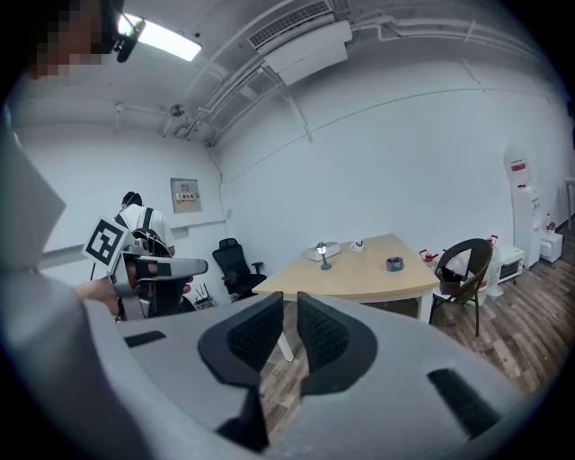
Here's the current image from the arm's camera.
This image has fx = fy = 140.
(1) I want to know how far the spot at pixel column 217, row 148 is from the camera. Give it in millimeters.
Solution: 2434 mm.
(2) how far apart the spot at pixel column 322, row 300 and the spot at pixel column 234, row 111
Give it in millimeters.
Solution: 3010 mm.
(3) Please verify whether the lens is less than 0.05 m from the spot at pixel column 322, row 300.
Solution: No.
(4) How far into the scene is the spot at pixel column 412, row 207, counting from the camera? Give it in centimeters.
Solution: 105 cm.
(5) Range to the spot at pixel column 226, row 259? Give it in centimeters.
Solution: 205 cm.
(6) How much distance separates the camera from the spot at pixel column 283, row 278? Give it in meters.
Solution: 0.95 m.
